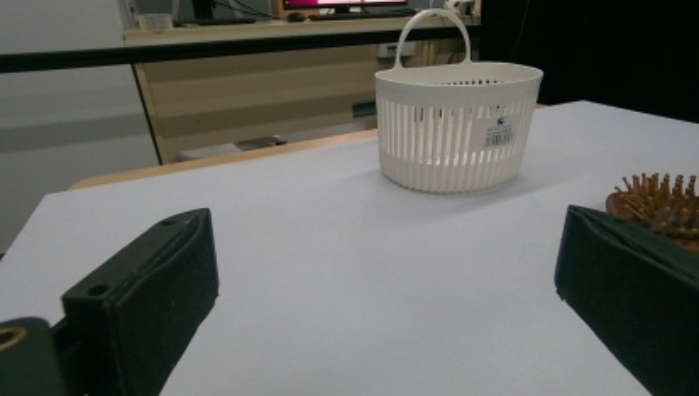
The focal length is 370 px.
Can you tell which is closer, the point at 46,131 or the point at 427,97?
the point at 427,97

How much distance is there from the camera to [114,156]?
4.211 feet

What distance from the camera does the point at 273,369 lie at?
18.1cm

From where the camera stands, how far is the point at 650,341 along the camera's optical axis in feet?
0.22

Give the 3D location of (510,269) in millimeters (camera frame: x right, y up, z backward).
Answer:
(108, -48, -245)

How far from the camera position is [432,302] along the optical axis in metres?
0.22

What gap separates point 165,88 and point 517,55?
1305 mm

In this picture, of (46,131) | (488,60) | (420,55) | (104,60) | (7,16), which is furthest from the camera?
(420,55)

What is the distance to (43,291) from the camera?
239 millimetres

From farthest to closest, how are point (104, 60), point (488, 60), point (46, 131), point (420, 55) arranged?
point (420, 55)
point (488, 60)
point (46, 131)
point (104, 60)

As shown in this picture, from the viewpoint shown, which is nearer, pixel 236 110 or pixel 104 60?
pixel 104 60

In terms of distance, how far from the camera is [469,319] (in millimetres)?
208

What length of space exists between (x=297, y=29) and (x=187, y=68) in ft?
1.36

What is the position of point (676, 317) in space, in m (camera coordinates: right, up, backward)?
(0.056, -0.021, -0.063)

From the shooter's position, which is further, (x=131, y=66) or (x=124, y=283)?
(x=131, y=66)

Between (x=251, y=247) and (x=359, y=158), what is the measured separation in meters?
0.20

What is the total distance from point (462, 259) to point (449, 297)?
42 millimetres

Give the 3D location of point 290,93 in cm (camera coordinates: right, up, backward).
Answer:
(-23.8, 41.8, -147.6)

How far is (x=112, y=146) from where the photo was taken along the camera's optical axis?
1.27 metres

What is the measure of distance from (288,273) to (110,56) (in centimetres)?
98.6

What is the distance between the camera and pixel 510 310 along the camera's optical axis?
212 millimetres

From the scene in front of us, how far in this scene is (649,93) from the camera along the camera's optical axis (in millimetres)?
1229

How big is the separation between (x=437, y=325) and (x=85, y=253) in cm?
26.4
